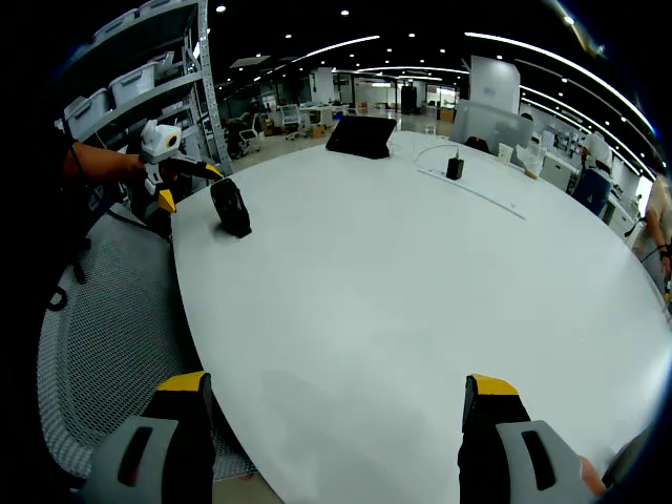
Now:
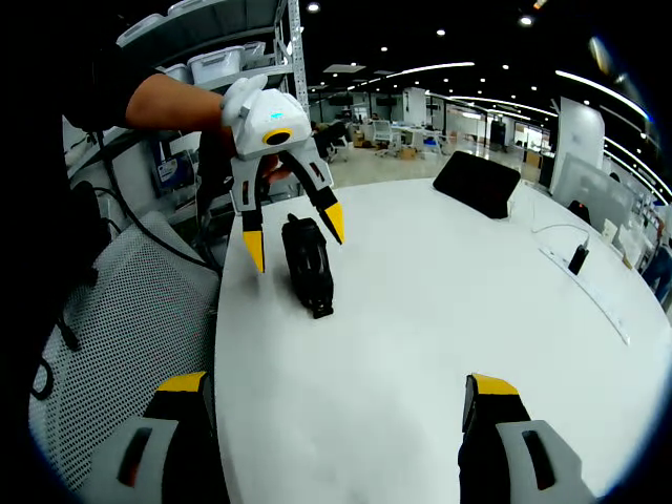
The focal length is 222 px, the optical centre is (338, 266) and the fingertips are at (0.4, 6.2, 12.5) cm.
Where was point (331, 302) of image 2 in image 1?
[249, 226]
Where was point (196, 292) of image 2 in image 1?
[158, 254]
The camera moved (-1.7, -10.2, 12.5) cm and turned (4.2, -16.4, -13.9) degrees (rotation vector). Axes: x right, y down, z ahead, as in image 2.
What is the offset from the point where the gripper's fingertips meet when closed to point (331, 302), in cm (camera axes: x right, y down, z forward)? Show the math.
In image 1: (249, 226)
Lens distortion: too large to triangulate
Depth ≈ 25.1 cm
Right of the camera = (x − centre x) × depth / focal length = (331 − 338) × 25.1 / 222 = -0.8 cm
Down from the camera = (y − centre y) × depth / focal length = (302 − 266) × 25.1 / 222 = 4.1 cm
Offset = (right, down, depth) − fingertips = (-0.8, 4.1, 25.1) − (0.4, 6.2, 12.5) = (-1.2, -2.1, 12.6) cm
Between the fingers? no
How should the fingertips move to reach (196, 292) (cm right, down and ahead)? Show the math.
In image 1: (158, 254)
Lens distortion: too large to triangulate
Depth ≈ 27.3 cm
Right of the camera ≈ -20.5 cm
Down from the camera ≈ 3.8 cm
Offset = (right, down, depth) − fingertips = (-20.5, 3.8, 27.3) − (0.4, 6.2, 12.5) = (-20.9, -2.4, 14.8) cm
Between the fingers? no
